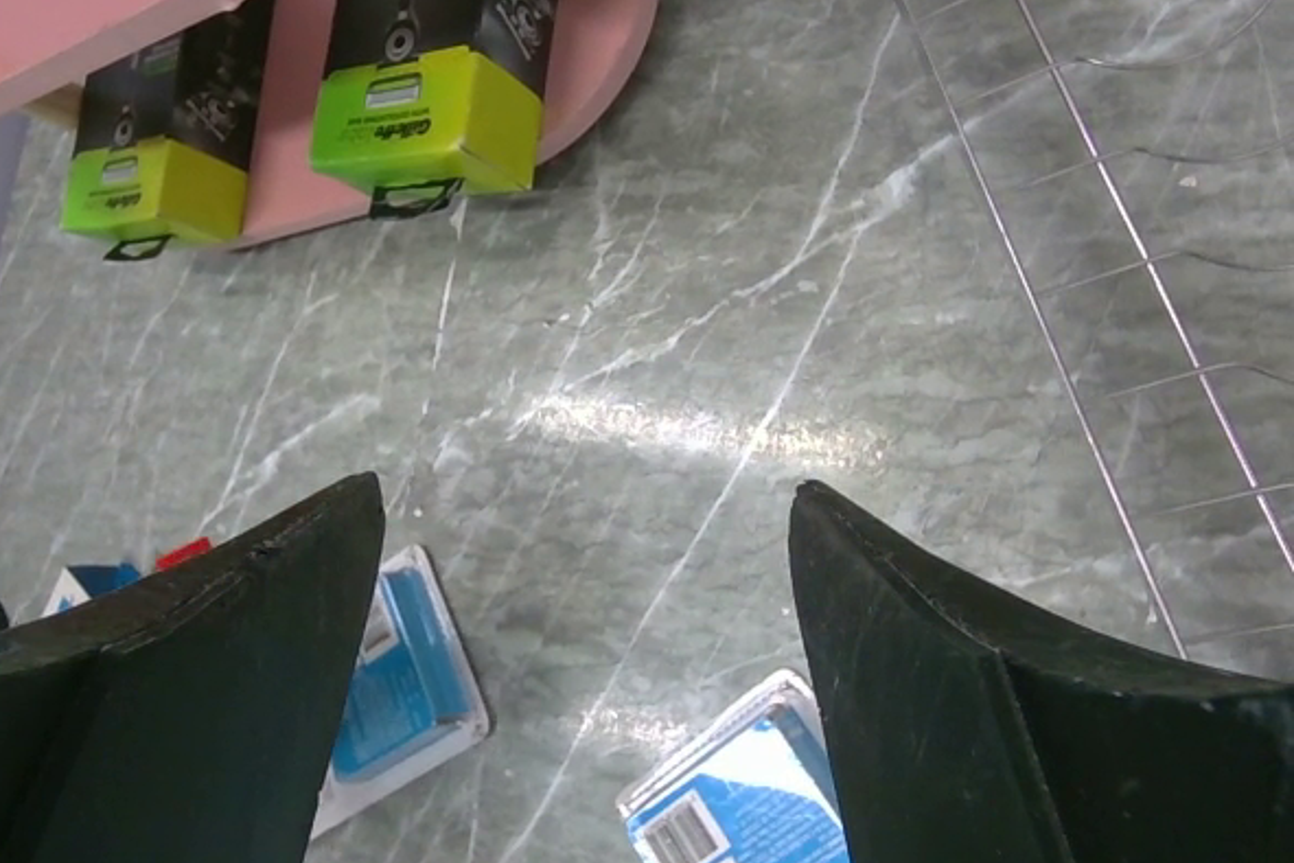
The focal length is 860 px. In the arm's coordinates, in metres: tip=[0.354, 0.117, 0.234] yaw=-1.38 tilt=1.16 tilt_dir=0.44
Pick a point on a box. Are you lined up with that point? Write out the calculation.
Box: pixel (430, 101)
Going straight down, the gripper lands at: (883, 545)
Error right in the picture: about -0.163 m
Error up in the picture: about 0.194 m
Picture right, in the arm's axes = (cos(yaw), sin(yaw)) = (cos(-1.38), sin(-1.38)) = (0.190, -0.982)
Picture up, in the arm's axes = (-sin(yaw), cos(yaw)) = (0.982, 0.190)
Move = error right * picture right + error up * picture up = -0.163 * (0.190, -0.982) + 0.194 * (0.982, 0.190) = (0.160, 0.197) m
Target = tip + move = (0.354, 0.117) + (0.160, 0.197) = (0.514, 0.314) m
Distance to move = sqrt(0.160^2 + 0.197^2) = 0.254 m
Lined up (within 0.02 m)? 0.254 >= 0.02, so no
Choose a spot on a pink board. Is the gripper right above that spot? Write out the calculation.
Pink board: pixel (605, 22)
Going straight down, the gripper lands at: (883, 545)
Error right in the picture: about -0.103 m
Error up in the picture: about 0.246 m
Picture right, in the arm's axes = (cos(yaw), sin(yaw)) = (cos(-1.38), sin(-1.38)) = (0.190, -0.982)
Picture up, in the arm's axes = (-sin(yaw), cos(yaw)) = (0.982, 0.190)
Move = error right * picture right + error up * picture up = -0.103 * (0.190, -0.982) + 0.246 * (0.982, 0.190) = (0.222, 0.148) m
Target = tip + move = (0.354, 0.117) + (0.222, 0.148) = (0.576, 0.265) m
Distance to move = sqrt(0.222^2 + 0.148^2) = 0.267 m
Lined up (within 0.02 m)? 0.267 >= 0.02, so no
